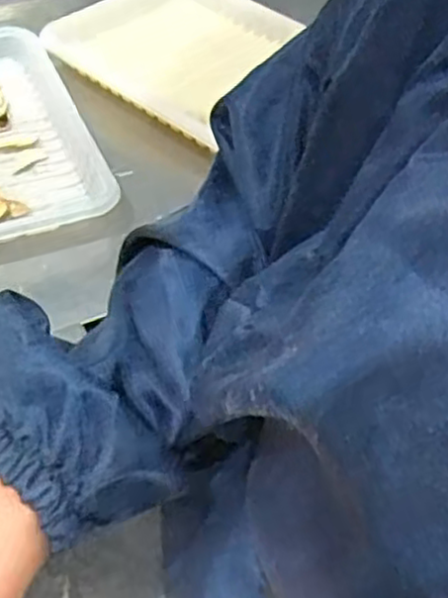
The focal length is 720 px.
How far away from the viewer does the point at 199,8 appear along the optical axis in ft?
2.345

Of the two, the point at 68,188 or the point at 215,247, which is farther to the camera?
the point at 68,188

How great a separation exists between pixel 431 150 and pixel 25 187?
0.410m

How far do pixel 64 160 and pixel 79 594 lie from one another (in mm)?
319

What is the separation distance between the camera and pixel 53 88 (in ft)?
2.013

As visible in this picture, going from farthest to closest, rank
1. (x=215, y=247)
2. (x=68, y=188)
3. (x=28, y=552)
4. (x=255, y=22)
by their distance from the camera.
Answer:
(x=255, y=22) > (x=68, y=188) > (x=215, y=247) > (x=28, y=552)

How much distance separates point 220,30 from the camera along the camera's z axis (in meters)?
0.705

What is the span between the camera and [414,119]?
212 millimetres

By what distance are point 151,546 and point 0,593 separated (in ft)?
0.352

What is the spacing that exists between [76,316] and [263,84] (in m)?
0.205

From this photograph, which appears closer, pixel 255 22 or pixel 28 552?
pixel 28 552

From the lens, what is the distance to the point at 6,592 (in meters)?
0.275

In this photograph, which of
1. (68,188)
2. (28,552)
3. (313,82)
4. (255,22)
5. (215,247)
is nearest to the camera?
(28,552)

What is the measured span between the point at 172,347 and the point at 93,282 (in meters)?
0.188

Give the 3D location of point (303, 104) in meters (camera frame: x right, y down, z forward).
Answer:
(0.035, -0.086, 0.313)

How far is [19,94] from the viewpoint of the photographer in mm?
601

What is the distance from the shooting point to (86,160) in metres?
0.566

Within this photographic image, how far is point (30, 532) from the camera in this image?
0.282 meters

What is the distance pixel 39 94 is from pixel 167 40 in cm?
15.0

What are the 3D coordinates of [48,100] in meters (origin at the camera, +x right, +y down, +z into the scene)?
(-0.151, -0.171, 0.601)

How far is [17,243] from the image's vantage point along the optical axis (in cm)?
49.5

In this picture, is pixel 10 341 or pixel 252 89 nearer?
pixel 10 341

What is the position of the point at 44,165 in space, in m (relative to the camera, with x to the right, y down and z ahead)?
(-0.141, -0.104, 0.553)
